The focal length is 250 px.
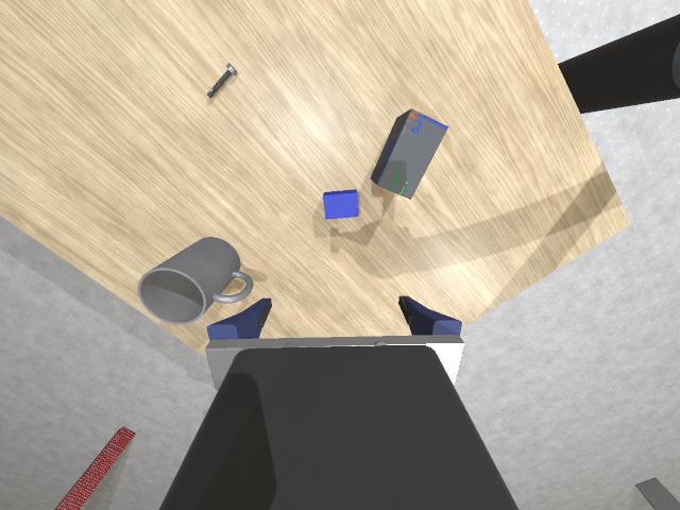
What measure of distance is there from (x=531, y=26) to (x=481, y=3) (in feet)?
0.20

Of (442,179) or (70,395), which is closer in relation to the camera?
(442,179)

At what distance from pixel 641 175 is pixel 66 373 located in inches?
109.50

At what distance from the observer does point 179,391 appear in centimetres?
136.7

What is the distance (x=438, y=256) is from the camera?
0.38 metres

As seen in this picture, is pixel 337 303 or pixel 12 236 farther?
pixel 12 236

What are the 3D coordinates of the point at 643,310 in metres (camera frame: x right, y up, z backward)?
(1.412, -0.260, -1.144)

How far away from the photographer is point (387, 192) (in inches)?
13.49

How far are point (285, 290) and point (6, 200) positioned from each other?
16.19 inches

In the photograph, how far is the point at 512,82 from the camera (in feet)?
0.96

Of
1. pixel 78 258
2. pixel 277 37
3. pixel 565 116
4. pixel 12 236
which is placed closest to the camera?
pixel 277 37

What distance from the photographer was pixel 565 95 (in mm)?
297

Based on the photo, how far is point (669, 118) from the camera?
84.1 cm

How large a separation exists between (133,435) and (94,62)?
2.03 m

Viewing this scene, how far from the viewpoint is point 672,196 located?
3.088ft

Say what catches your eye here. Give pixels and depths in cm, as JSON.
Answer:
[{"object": "mug", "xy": [204, 270], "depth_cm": 29.8}, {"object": "box", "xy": [408, 152], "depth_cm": 25.6}, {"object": "bolt", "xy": [222, 80], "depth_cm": 28.7}, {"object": "block", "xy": [340, 204], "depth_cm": 31.8}]

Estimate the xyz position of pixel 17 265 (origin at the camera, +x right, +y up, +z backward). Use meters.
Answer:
(-1.406, -0.044, -1.071)

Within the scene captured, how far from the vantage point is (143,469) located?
1.66m
